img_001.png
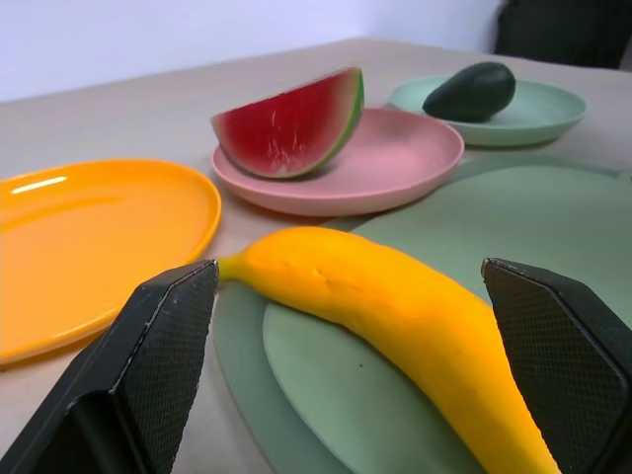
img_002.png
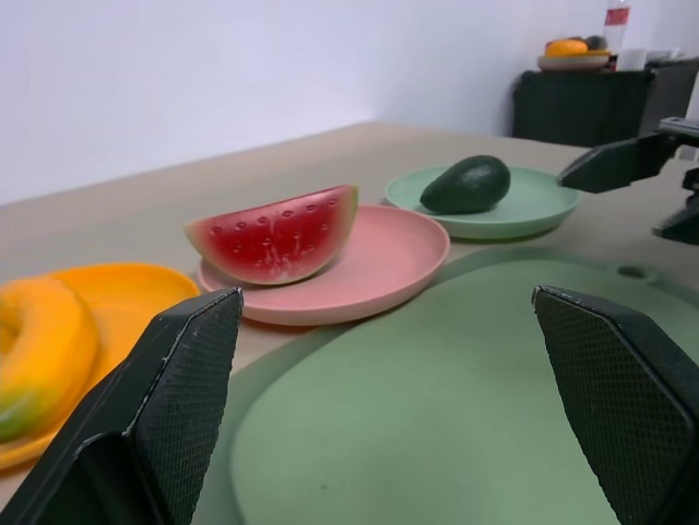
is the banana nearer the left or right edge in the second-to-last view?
right
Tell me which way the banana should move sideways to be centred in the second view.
right
